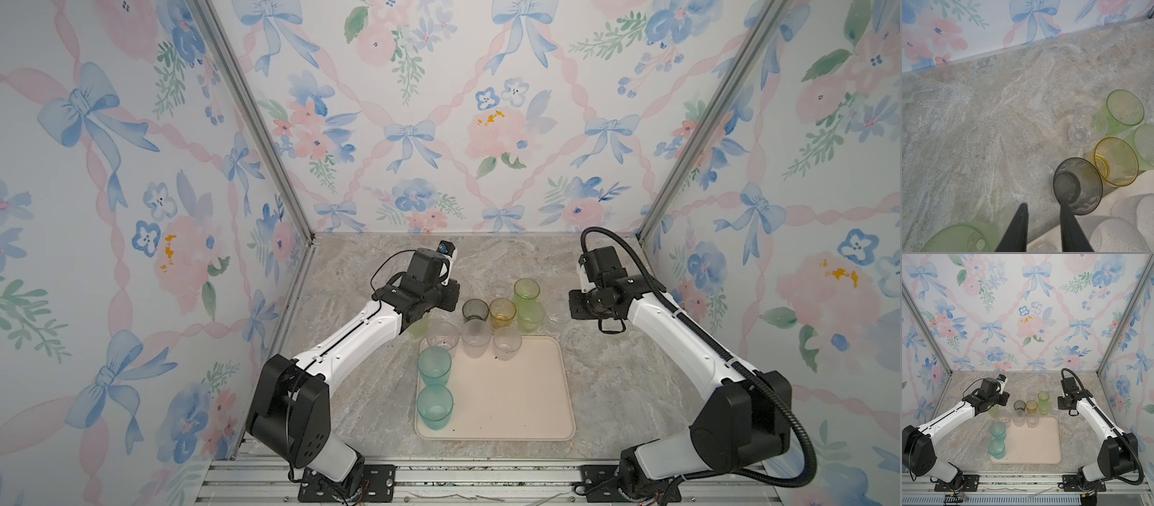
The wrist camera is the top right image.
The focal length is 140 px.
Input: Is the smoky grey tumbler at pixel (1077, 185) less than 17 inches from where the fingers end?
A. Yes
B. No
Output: A. Yes
